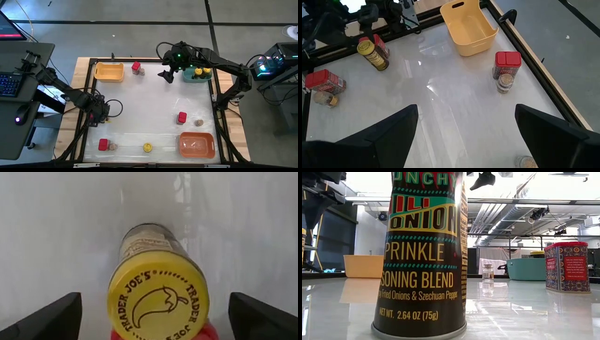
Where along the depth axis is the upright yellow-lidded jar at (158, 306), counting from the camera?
0.109 m.
